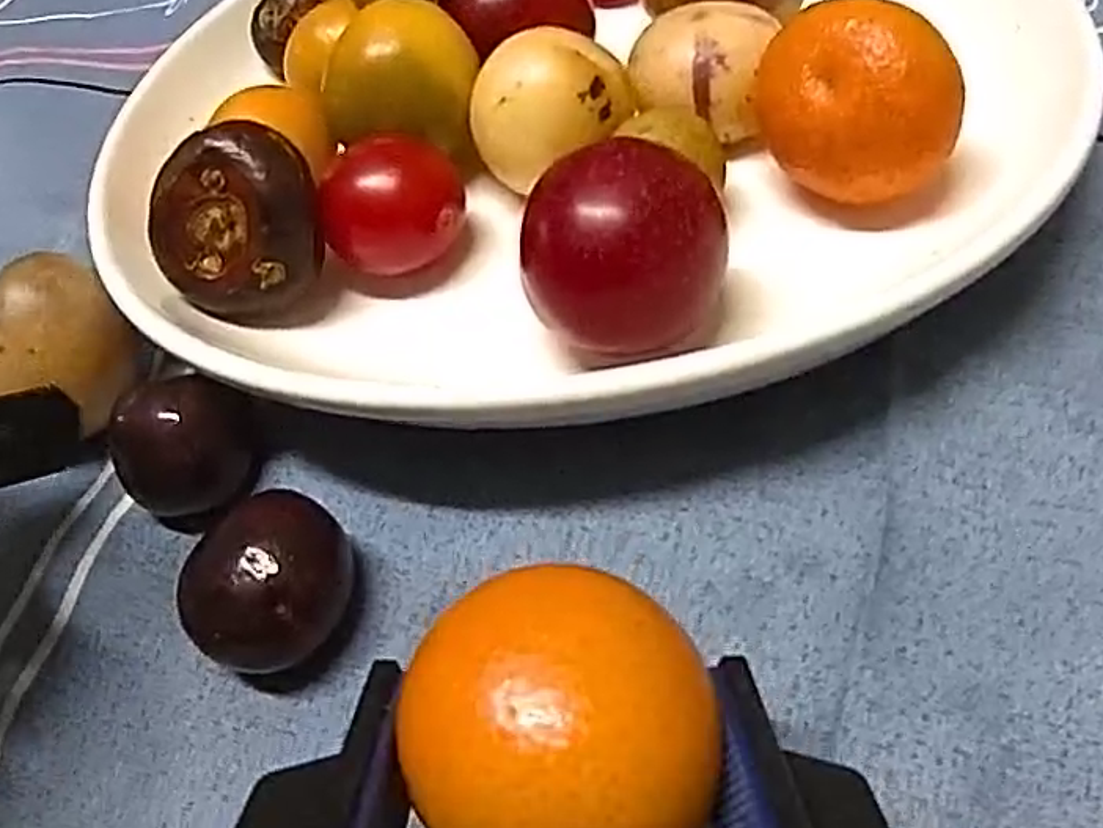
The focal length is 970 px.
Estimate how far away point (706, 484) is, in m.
0.17
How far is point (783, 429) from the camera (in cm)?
17.3
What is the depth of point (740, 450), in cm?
17.2
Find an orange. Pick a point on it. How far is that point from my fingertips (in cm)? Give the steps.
Where the fingertips would meet: pixel (573, 710), depth ≈ 12.9 cm
Orange: pixel (556, 710), depth ≈ 9.5 cm
Forward = object depth - fingertip depth = 9.5 - 12.9 = -3.4 cm
Right of the fingertips ≈ -0.2 cm
Down from the fingertips ≈ -0.9 cm
Distance = sqrt(forward^2 + right^2 + down^2) = sqrt((-3.4)^2 + (-0.2)^2 + (-0.9)^2) = 3.5 cm
